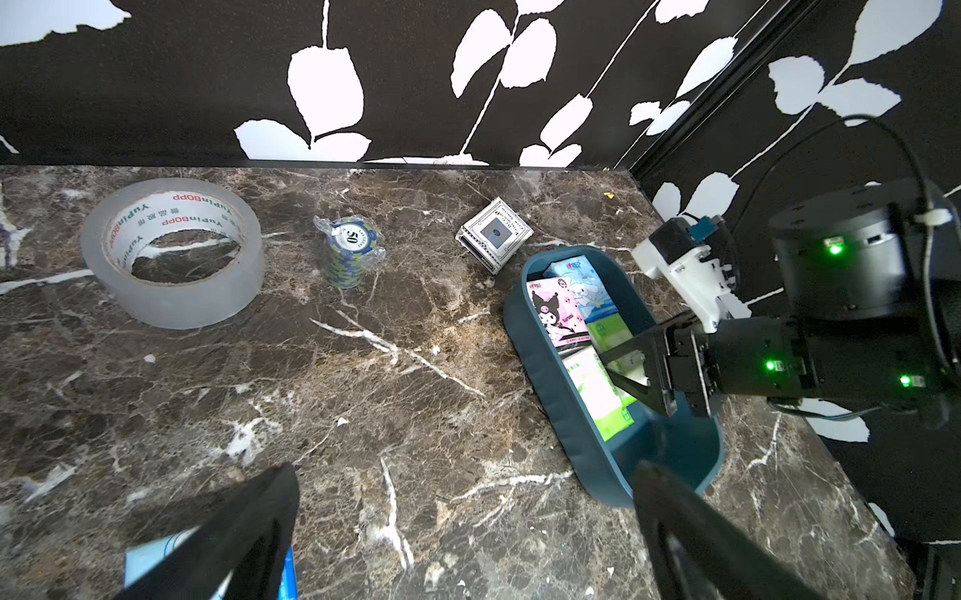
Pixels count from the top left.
distance, fingertips to the tape roll at pixel (x=155, y=207) (cm): 30.5
distance, fingertips to the blue pack at pixel (x=595, y=305) (cm): 30.3
distance, fingertips to the pink pack at pixel (x=552, y=296) (cm): 26.4
